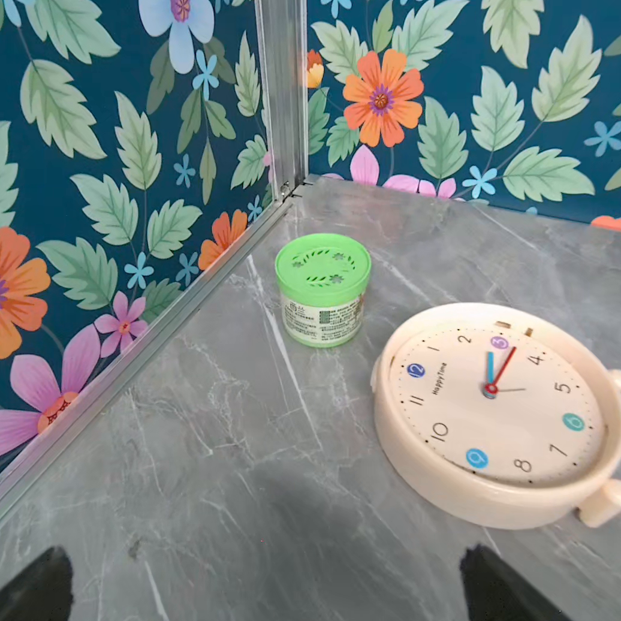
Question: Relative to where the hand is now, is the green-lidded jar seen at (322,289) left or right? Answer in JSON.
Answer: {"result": "right"}

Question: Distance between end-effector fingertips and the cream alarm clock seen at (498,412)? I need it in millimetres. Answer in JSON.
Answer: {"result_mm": 177}

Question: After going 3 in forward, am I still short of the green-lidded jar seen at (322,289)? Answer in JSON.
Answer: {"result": true}

